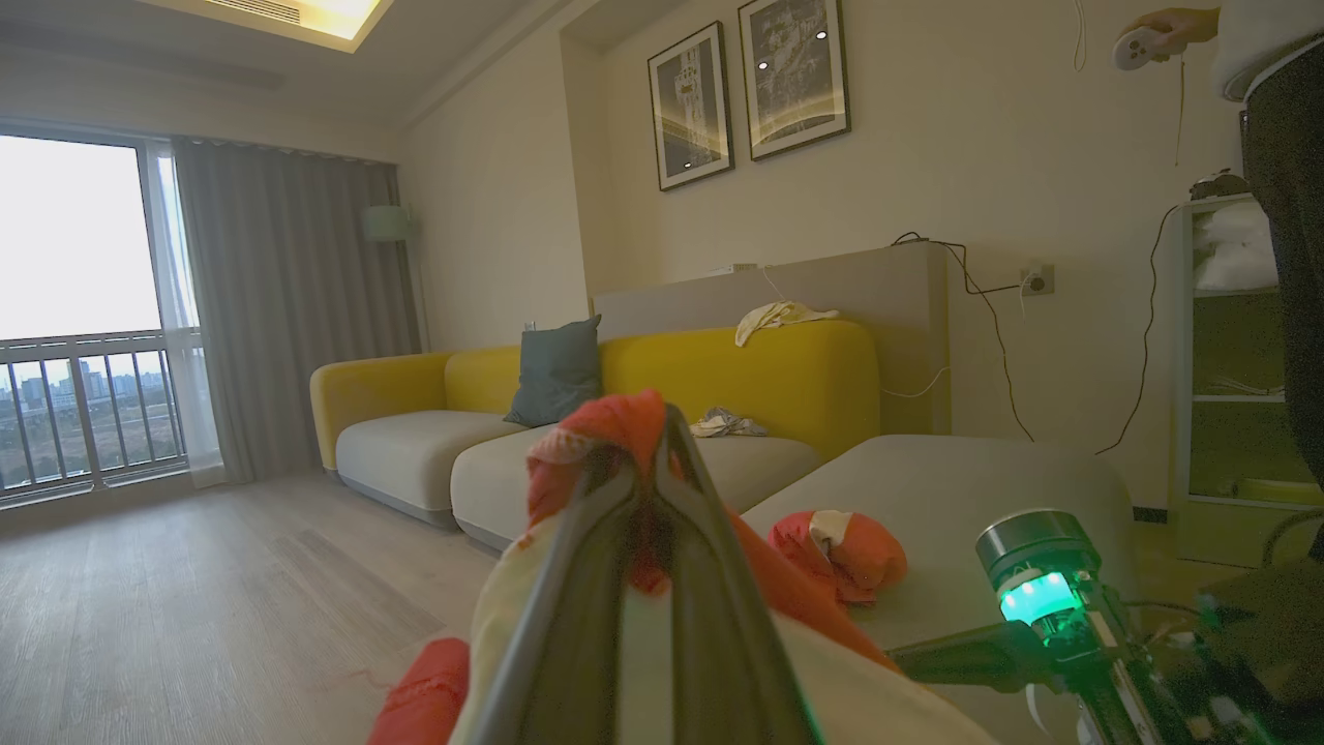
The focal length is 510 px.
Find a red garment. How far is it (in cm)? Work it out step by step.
Position in the image: (839, 544)
Opposite edges: (799, 512), (884, 587)
Size in pixels = √((884 − 799)² + (587 − 512)²) = 113 px
Physical size ≈ 12.0 cm
Distance from the camera = focal length × physical size / size in pixels = 510 × 12.0 / 113 = 54.2 cm
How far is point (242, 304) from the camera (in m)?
2.881
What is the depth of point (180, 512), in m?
2.396
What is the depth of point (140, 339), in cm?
266.4
